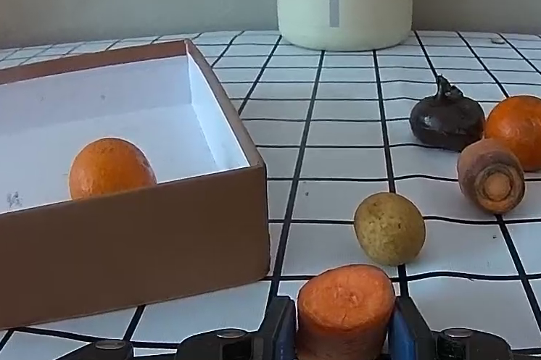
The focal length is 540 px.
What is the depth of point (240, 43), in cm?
52.3
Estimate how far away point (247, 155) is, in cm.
19.4
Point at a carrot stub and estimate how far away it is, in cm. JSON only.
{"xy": [345, 306], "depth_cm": 14.1}
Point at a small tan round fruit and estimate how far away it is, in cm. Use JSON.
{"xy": [389, 224], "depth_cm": 19.4}
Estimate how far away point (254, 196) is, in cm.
18.1
